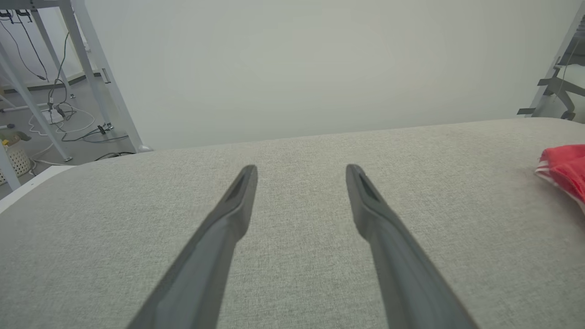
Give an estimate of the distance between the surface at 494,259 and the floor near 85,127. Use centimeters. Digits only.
193.2
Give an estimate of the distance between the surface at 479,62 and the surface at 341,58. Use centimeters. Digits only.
38.2
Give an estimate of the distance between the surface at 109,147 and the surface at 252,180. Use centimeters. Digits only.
146.1
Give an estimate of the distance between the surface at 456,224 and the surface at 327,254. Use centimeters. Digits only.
13.3
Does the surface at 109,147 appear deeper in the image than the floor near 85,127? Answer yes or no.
no
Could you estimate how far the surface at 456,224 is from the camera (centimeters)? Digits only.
21.4
